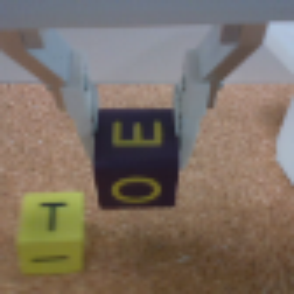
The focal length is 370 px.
After applying np.flipud to the image, which would appear lower, the small yellow block near (50, 232) or the dark purple block near (127, 176)?
the dark purple block
If the arm must approach the small yellow block near (50, 232) from the side without crossing over the dark purple block near (127, 176) in the image, should it come from the right or left?
left
Supposing the image were spun a quarter turn four times, would the dark purple block near (127, 176) lie to the right or left of the small yellow block near (50, 232)?
right
